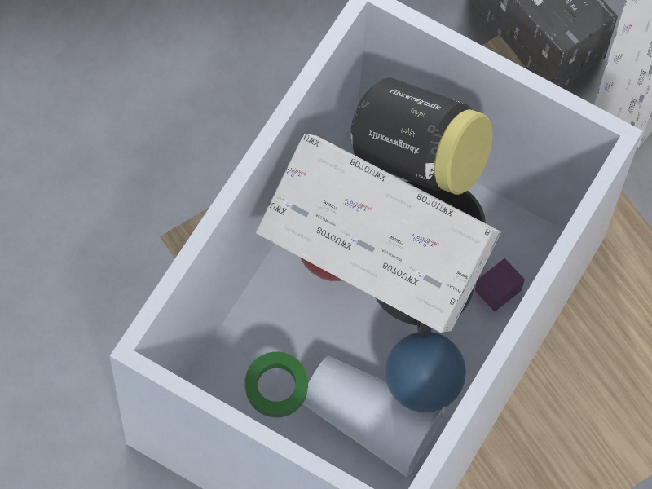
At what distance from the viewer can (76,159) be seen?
2009 millimetres

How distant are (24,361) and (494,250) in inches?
16.65

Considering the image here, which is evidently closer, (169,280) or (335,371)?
(169,280)

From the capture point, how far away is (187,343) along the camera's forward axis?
1.862 metres

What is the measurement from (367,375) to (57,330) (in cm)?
27.7

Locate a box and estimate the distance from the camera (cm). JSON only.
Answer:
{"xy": [378, 232], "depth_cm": 176.0}

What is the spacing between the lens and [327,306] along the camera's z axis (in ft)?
6.421

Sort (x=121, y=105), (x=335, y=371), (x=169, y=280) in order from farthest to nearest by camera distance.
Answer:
(x=121, y=105) → (x=335, y=371) → (x=169, y=280)

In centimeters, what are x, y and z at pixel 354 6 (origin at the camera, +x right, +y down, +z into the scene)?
(2.3, -19.3, 182.6)

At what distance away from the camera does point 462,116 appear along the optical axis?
177.9cm

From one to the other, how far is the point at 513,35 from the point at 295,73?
202 mm

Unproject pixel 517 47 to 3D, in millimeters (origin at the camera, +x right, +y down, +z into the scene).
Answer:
(175, -180, 2049)

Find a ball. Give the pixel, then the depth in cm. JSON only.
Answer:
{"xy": [425, 372], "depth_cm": 181.2}

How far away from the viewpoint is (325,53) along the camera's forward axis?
71.21 inches

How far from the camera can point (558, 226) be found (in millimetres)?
1991

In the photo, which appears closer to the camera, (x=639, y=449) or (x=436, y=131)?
(x=436, y=131)

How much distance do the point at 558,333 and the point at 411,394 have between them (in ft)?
0.642

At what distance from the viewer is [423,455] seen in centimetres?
190.7

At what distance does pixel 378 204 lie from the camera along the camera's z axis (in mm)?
1760
